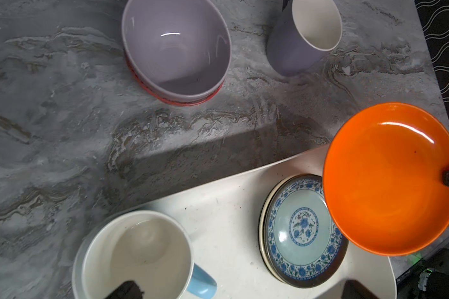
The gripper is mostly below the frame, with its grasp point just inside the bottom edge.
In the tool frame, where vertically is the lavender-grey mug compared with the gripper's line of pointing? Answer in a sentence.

Offset is 10.9 centimeters up.

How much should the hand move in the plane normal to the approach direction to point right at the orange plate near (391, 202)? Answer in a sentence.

The sideways and vertical offset from the gripper's axis to the orange plate near (391, 202) is 17.6 centimeters right and 5.6 centimeters down.

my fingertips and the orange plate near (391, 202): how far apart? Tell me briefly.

23.3 centimeters away.

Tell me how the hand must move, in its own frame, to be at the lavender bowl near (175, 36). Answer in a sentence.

It's 8.1 centimeters left, 10.7 centimeters up and 25.8 centimeters forward.

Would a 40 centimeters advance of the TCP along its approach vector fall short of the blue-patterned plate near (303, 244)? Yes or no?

No.

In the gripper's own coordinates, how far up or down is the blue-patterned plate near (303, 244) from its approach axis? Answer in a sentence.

The gripper's vertical error to the blue-patterned plate near (303, 244), expressed in its own frame, is 14.9 centimeters down.

